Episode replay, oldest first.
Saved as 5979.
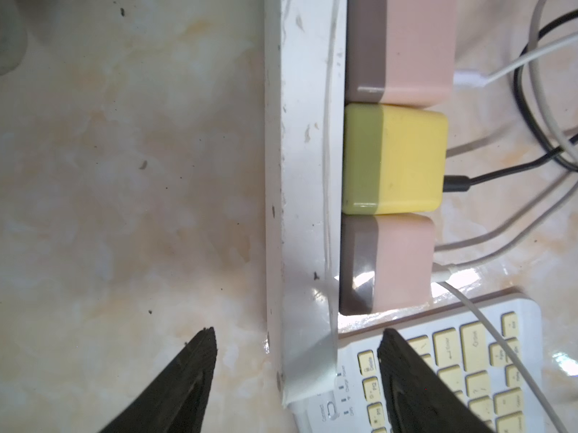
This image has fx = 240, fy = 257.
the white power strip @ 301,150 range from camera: 8.6 cm
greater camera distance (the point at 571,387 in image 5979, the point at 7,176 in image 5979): the point at 571,387 in image 5979
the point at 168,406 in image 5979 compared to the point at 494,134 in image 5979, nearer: the point at 168,406 in image 5979
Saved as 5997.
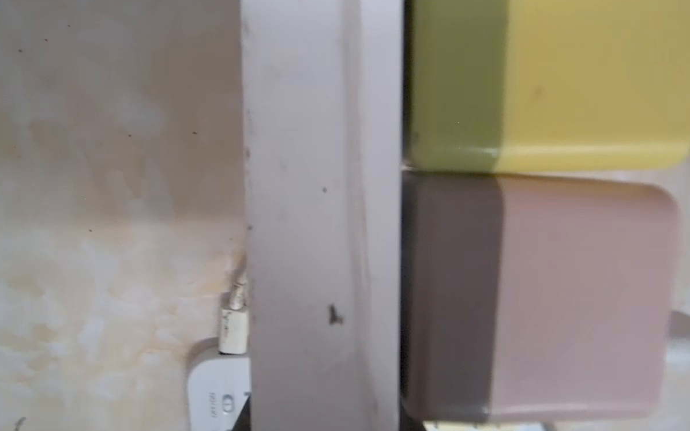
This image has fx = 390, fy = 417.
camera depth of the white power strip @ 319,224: 6.0 cm
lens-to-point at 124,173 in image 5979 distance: 12.3 cm
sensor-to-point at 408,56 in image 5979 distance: 8.7 cm
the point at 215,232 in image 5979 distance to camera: 13.0 cm
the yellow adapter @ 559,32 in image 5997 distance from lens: 6.4 cm
